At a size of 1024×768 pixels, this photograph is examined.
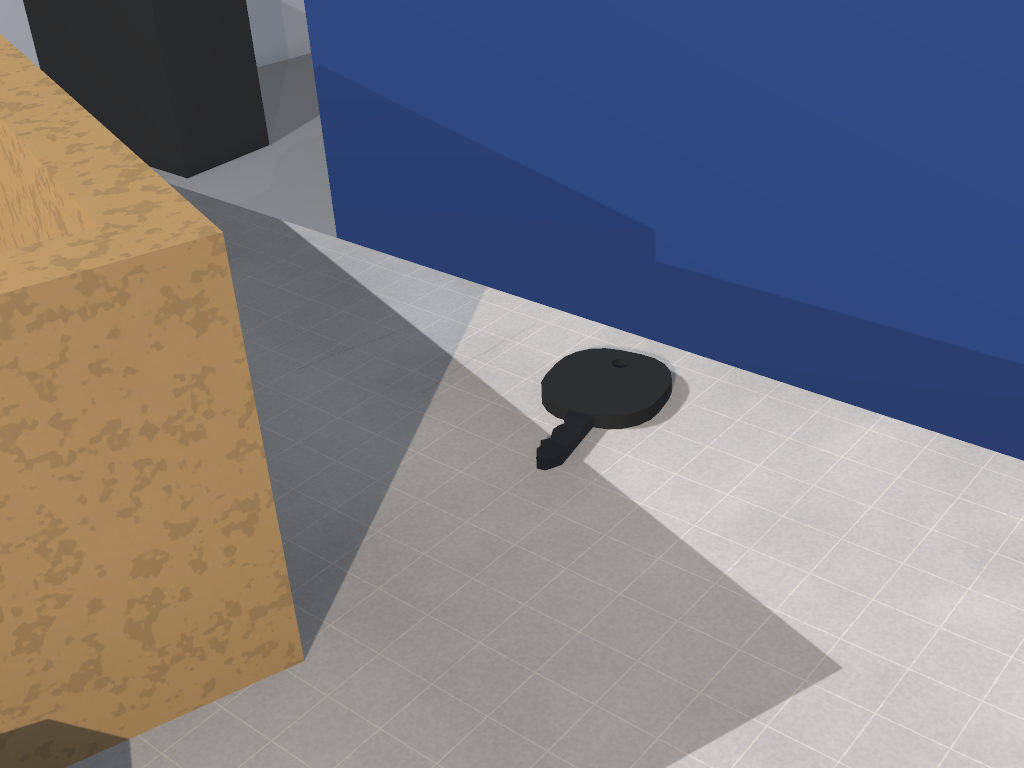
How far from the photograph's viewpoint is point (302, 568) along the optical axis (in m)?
0.223

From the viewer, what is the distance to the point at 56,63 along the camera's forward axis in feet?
10.223

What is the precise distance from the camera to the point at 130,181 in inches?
7.16

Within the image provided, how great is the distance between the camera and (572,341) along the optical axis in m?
0.288

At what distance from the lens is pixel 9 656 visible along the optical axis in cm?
17.4

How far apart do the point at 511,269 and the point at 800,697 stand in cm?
62.6

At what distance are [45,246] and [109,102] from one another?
10.122 feet

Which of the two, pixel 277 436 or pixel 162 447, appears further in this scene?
pixel 277 436

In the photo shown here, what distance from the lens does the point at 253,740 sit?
189mm

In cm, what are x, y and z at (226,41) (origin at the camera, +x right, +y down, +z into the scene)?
(-66.3, -79.5, 294.1)

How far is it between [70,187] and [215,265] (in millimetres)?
31

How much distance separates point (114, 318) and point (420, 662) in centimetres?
7.5

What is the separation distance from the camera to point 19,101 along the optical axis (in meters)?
0.217

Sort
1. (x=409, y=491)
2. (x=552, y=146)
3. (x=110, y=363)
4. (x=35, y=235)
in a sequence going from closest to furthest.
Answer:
(x=110, y=363) < (x=35, y=235) < (x=409, y=491) < (x=552, y=146)

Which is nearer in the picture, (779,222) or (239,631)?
(239,631)

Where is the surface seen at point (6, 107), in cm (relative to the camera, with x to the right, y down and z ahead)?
(-8.6, -4.7, 21.5)

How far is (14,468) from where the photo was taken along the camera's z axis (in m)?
0.163
